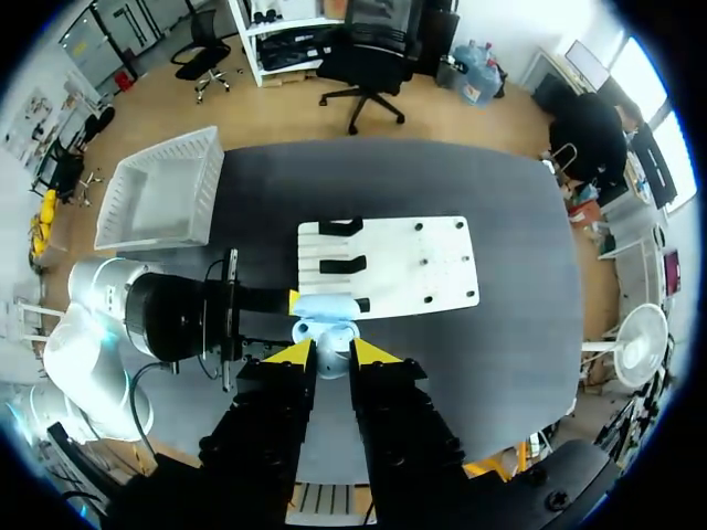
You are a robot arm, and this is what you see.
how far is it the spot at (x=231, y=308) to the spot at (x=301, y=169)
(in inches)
Approximately 12.4 in.
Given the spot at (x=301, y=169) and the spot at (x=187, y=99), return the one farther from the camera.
The spot at (x=187, y=99).
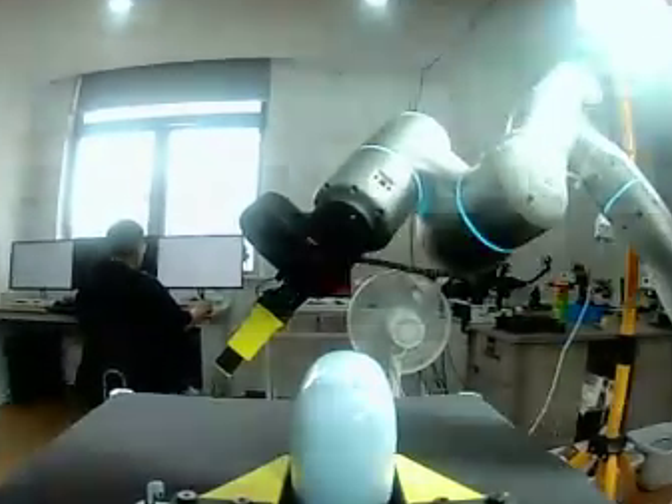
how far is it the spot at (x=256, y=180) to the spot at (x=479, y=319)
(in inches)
Approximately 71.1 in.
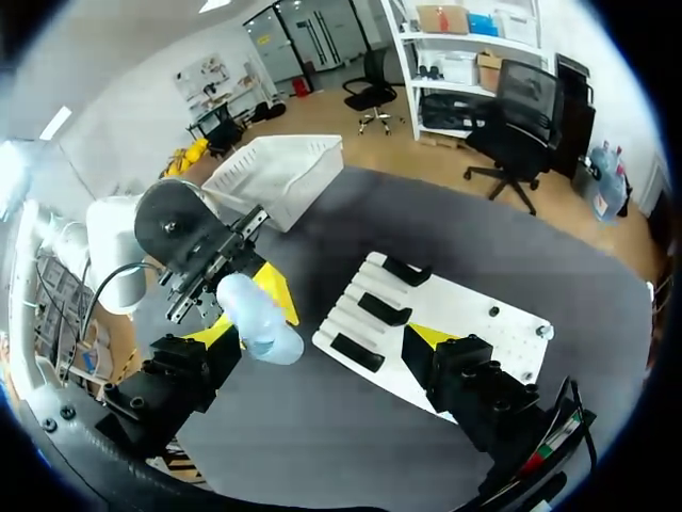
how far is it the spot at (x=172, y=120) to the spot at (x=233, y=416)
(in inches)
Approximately 170.3 in.
